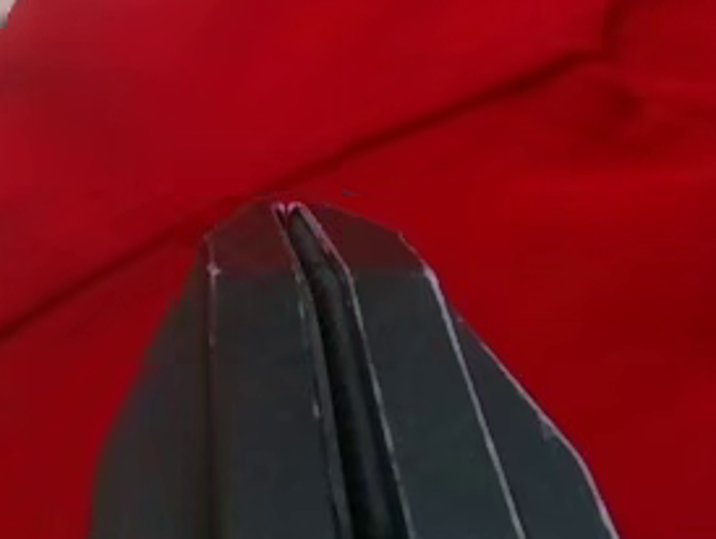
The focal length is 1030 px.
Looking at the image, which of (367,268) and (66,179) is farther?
(66,179)

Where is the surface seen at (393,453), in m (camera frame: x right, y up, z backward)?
(0.002, -0.011, -0.064)

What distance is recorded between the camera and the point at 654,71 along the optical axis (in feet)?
0.411

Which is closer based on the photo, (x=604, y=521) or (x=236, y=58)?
(x=604, y=521)

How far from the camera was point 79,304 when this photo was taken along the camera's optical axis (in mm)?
103

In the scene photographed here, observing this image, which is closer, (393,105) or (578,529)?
(578,529)

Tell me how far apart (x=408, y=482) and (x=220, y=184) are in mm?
55

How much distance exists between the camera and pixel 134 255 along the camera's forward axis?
0.346 ft

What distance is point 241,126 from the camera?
0.374ft

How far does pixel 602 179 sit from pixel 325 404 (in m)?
0.061

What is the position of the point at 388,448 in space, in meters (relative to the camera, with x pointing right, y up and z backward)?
(0.002, -0.011, -0.064)

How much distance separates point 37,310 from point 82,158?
18 millimetres

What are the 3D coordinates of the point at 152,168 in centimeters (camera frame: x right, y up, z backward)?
(-2.2, 1.1, -11.0)

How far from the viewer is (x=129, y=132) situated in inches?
4.38

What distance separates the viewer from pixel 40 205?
0.105 m

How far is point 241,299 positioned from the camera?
0.071 meters

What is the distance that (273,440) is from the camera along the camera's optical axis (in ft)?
0.207

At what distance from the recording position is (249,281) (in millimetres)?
73

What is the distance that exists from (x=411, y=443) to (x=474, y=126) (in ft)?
0.204

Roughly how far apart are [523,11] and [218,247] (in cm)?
6.7

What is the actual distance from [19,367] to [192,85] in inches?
1.49
